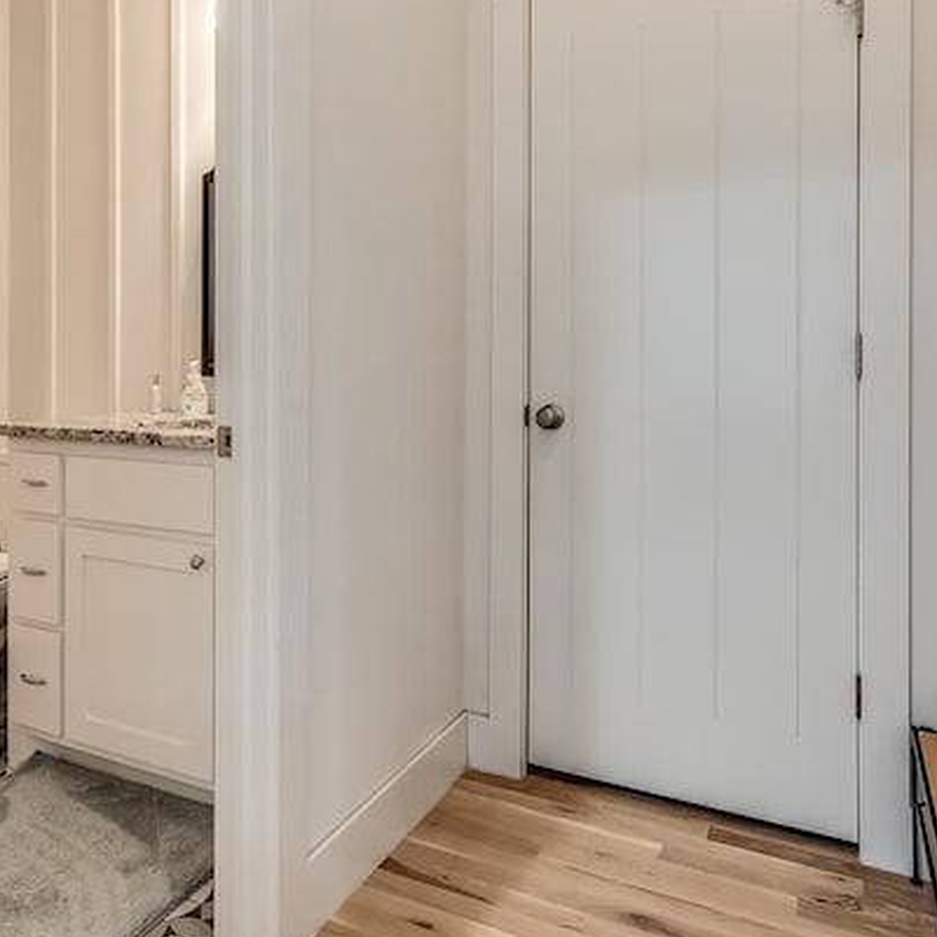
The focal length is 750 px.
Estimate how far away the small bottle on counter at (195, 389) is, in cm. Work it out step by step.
Edges: (195, 360), (195, 418)
Real span: about 17.8 cm
Span in the image = 418 - 360 = 58 px
Depth = focal length * real span / span in the image = 750 * 17.8 / 58 = 230.2 cm
